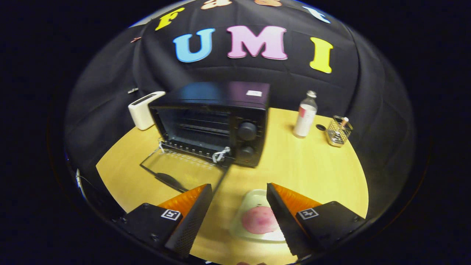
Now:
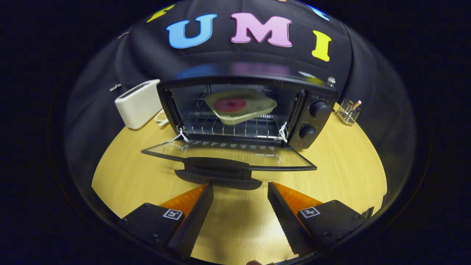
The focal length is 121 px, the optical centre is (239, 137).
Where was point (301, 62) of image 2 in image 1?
[299, 76]
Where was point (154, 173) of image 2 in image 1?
[143, 164]
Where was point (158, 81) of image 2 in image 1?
[163, 93]
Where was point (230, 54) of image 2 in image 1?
[228, 69]
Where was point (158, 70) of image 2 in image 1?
[169, 81]
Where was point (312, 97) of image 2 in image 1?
[236, 118]
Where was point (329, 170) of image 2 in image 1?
hidden
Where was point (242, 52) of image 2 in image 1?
[238, 67]
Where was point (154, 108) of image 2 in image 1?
hidden
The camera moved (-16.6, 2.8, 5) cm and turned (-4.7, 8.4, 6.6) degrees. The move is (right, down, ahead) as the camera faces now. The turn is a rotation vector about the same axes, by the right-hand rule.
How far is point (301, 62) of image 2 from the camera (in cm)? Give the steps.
Same point in image 1: (299, 76)
Lens distortion: too large to triangulate
Estimated depth ≈ 54.2 cm
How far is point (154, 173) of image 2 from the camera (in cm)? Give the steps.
Same point in image 1: (143, 164)
Lens distortion: too large to triangulate
Estimated depth ≈ 22.3 cm
